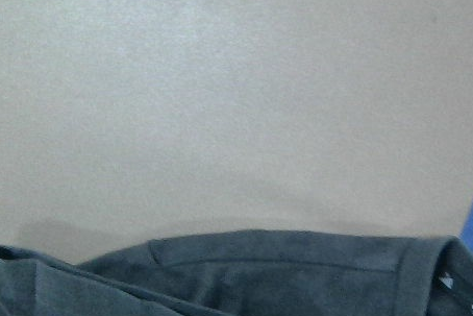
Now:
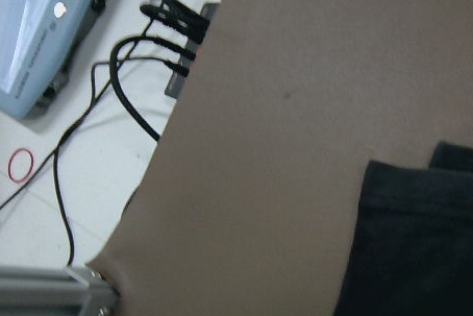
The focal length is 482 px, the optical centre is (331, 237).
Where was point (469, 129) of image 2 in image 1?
[19, 224]
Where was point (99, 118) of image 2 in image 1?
out of view
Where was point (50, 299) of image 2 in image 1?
out of view
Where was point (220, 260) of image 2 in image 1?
out of view
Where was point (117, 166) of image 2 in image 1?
out of view
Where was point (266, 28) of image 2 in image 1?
out of view
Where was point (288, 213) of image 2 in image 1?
out of view
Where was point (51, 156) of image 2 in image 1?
out of view
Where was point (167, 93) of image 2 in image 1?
out of view
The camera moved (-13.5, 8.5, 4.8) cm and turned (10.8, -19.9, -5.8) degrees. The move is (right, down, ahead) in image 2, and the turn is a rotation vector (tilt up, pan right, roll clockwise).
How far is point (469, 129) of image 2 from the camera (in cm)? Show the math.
Same point in image 1: (19, 224)
Lens distortion: small
Without the rotation = (19, 224) rotated by (-10.8, 19.9, 5.8) degrees = (217, 292)
Disparity in x = 217 - 469 = -252 px
Pixels from centre = 217 - 331 = -114 px
Depth = (focal length × move right - pixels from centre × move ahead) / disparity = (482 × (-13.5) - (-114) × 4.8) / (-252) = (-6507 - (-547.2)) / (-252) = -5959.8 / (-252) = 23.7 cm
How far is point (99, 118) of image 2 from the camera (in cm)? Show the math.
Same point in image 1: out of view, so can't triangulate
Depth ≈ 49.6 cm
